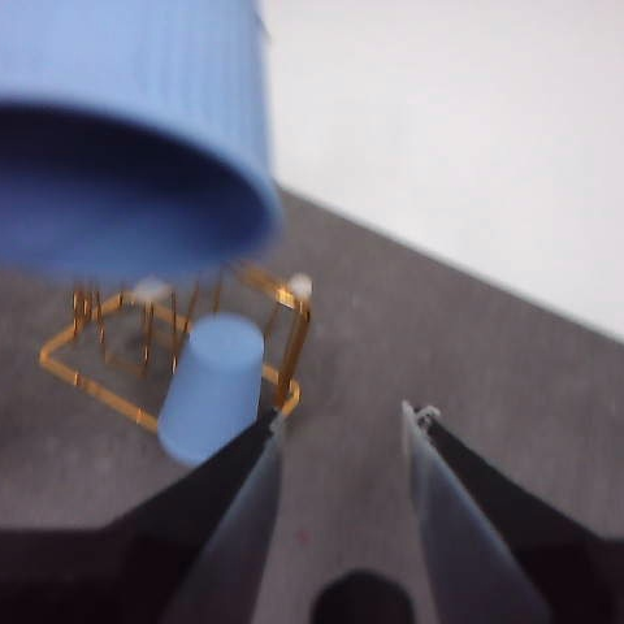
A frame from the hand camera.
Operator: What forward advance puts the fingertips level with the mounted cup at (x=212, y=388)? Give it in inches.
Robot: 10.5
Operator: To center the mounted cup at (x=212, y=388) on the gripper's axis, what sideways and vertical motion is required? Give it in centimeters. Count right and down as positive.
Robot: [-10.4, 13.7]
